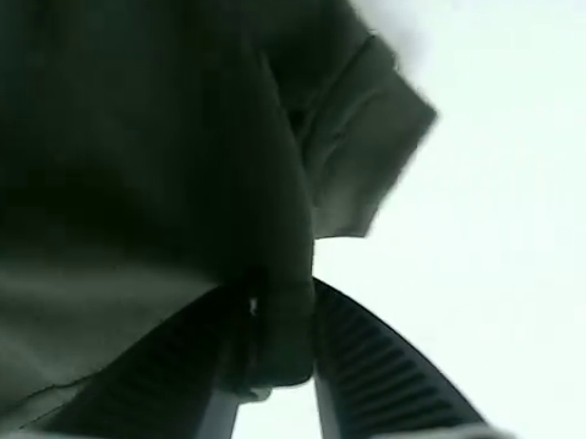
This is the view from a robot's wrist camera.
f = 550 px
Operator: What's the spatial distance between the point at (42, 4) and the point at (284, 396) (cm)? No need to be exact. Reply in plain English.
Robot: distance from the point at (42, 4) to the point at (284, 396) is roughly 14 cm
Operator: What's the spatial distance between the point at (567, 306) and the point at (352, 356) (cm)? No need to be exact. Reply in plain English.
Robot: distance from the point at (567, 306) to the point at (352, 356) is roughly 12 cm
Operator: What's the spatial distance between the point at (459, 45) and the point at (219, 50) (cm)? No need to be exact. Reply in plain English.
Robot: distance from the point at (459, 45) to the point at (219, 50) is roughly 7 cm
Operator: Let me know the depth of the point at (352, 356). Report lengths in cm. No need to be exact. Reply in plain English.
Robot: The point at (352, 356) lies at roughly 10 cm from the camera.
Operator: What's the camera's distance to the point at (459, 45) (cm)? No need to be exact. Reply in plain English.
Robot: The camera is separated from the point at (459, 45) by 15 cm.
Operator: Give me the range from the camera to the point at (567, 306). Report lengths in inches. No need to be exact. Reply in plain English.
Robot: From the viewpoint of this photo, the point at (567, 306) is 7 in away.
